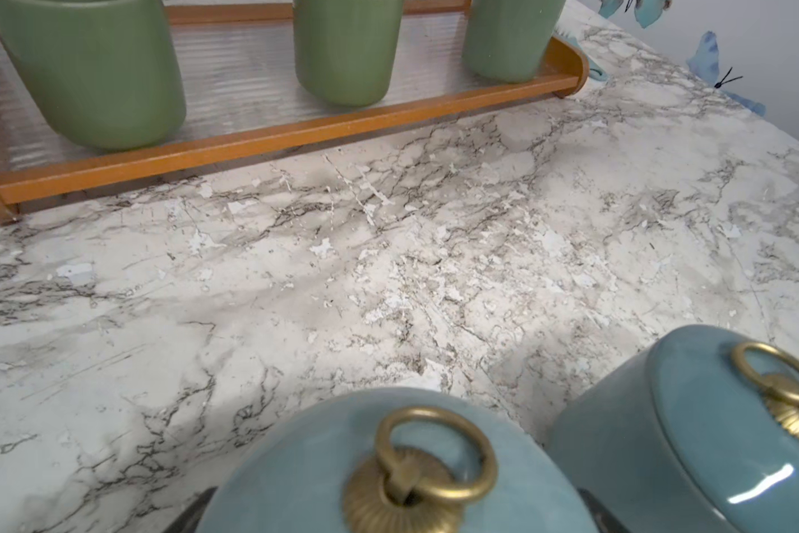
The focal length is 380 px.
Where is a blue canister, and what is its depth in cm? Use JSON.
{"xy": [396, 506], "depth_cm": 6.6}
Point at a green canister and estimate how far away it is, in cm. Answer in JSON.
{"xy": [71, 4], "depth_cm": 16.1}
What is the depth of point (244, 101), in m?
0.288
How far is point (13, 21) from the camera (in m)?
0.163
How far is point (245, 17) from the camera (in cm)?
34.1
